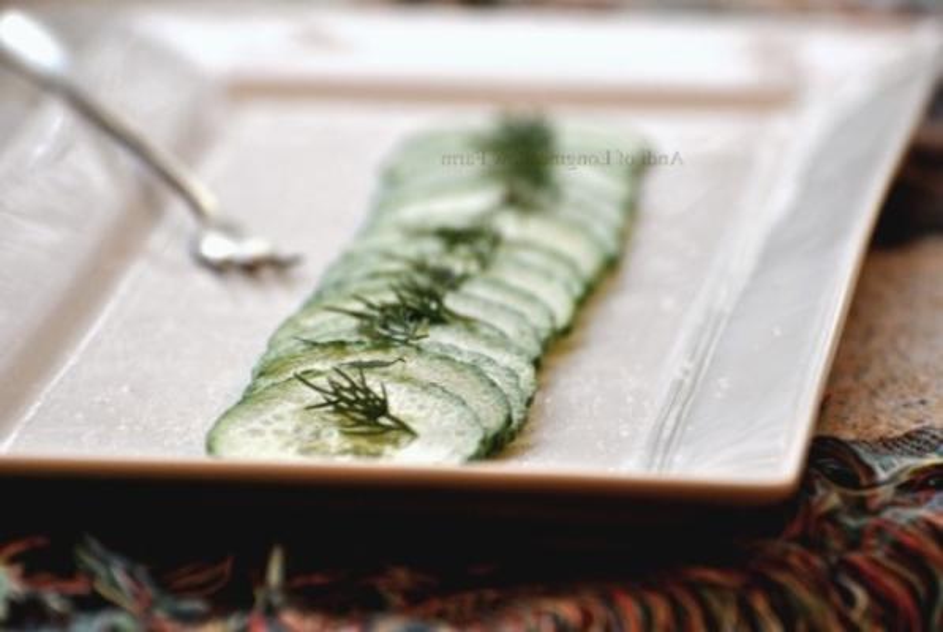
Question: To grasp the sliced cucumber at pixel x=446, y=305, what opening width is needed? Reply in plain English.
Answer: The sliced cucumber at pixel x=446, y=305 is roughly 4.8 cm across.

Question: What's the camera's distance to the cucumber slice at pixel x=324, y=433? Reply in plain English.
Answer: The distance between the lens and the cucumber slice at pixel x=324, y=433 is 42.0 cm.

